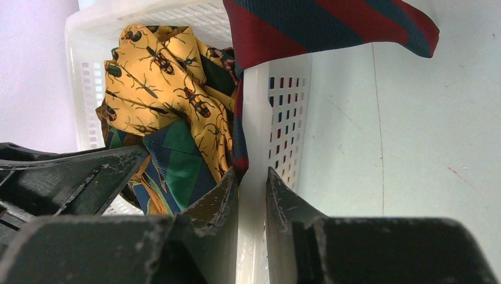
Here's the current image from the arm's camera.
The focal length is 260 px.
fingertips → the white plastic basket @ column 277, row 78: 0.055 m.
